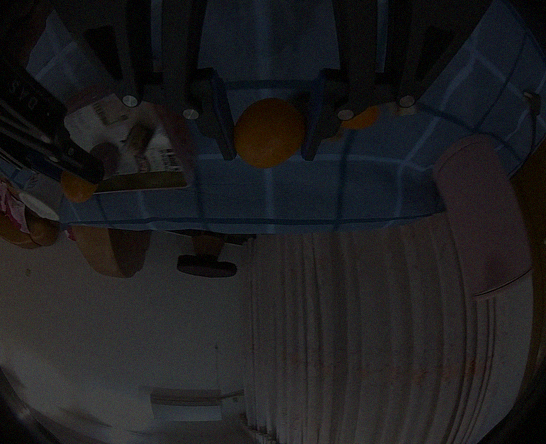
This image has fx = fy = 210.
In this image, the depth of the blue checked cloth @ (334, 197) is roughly 29.8 centimetres.
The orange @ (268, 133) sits 9.4 centimetres from the camera.
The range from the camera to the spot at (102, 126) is 18.7 centimetres.
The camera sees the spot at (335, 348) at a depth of 103.3 centimetres.
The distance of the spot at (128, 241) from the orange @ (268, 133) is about 159.3 centimetres.
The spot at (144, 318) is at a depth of 180.6 centimetres.
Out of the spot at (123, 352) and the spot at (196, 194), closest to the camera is the spot at (196, 194).
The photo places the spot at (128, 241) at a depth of 126.6 centimetres.
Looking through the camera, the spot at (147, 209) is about 30.4 centimetres away.
